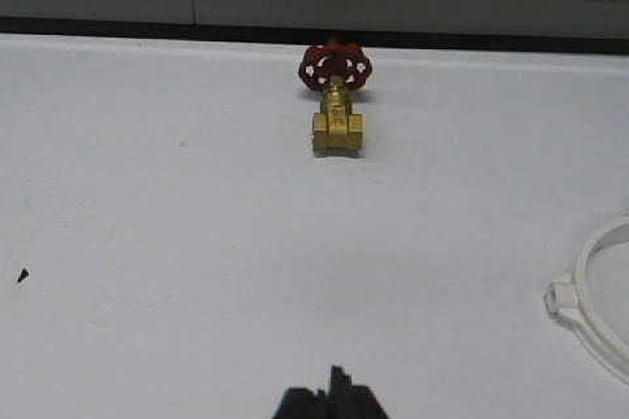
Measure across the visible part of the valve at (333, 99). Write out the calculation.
Physical size ≈ 7.2 cm
Edge pixels: (332, 146), (336, 41)
Size in the image = √((336 - 332)² + (146 - 41)²) = 105 px
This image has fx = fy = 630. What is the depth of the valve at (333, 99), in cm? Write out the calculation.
Distance = focal length · physical size / size in the image = 630 · 7.2 / 105 = 43.2 cm
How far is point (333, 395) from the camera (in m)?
0.12
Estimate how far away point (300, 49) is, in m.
0.52
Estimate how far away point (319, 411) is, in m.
0.11
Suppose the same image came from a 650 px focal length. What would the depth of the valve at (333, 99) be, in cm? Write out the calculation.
Distance = focal length · physical size / size in the image = 650 · 7.2 / 105 = 44.6 cm
